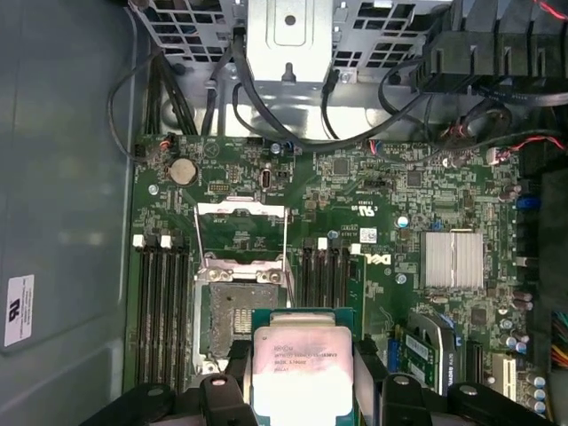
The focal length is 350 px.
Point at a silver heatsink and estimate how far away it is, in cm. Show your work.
Pixel: (453, 255)
Edges: (422, 260), (483, 260)
Apparent size = 483 - 422 = 61 px
Actual size: about 4.5 cm
Depth = focal length * actual size / apparent size = 350 * 4.5 / 61 = 25.8 cm
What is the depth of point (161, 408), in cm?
9.6
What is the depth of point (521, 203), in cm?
27.1
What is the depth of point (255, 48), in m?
0.198
